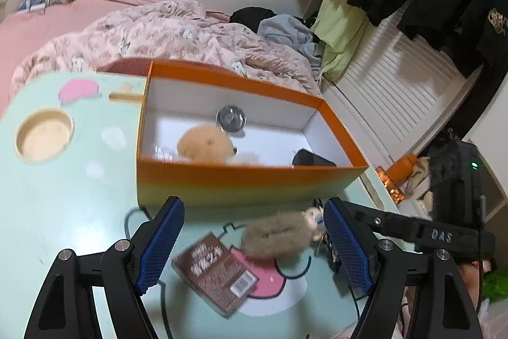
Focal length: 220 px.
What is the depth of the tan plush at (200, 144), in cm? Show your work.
True size ≈ 5.5 cm
Edge pixels: (177, 144), (232, 144)
Apparent size = 232 - 177 = 55 px
Distance from the camera = focal length × true size / apparent size = 220 × 5.5 / 55 = 22.0 cm
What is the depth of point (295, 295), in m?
0.155
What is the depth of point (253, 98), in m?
0.269
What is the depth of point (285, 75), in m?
0.962
